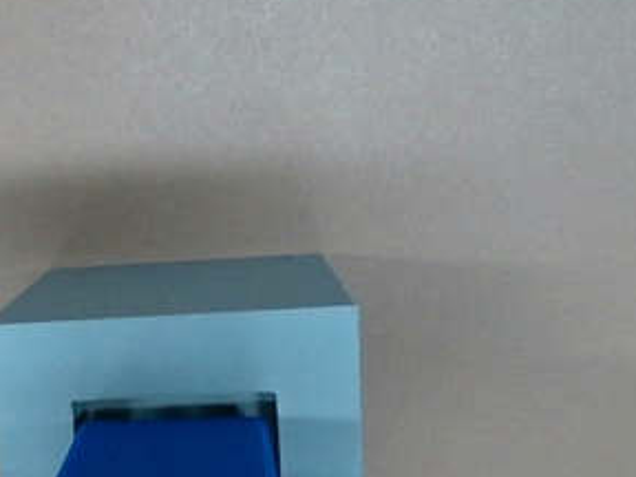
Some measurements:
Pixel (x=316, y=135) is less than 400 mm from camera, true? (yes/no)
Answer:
Yes
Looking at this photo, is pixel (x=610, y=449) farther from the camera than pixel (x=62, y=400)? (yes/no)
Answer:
Yes
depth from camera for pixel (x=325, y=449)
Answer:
Roughly 207 mm
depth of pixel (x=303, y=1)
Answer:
Roughly 269 mm
